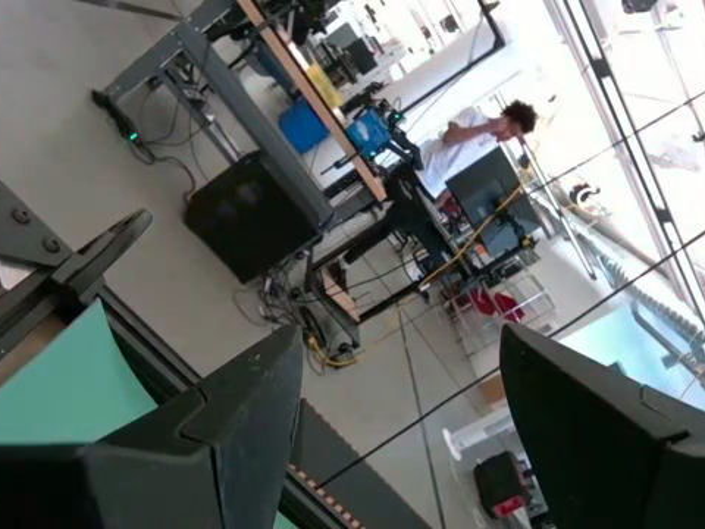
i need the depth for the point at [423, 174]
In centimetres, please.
273.0 centimetres
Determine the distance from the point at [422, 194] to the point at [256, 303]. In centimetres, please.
109.0 centimetres
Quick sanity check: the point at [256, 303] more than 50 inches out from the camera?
yes
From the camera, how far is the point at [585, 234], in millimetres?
4135 millimetres
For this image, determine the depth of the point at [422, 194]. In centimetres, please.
267.8 centimetres
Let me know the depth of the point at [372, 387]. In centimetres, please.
319.5 centimetres
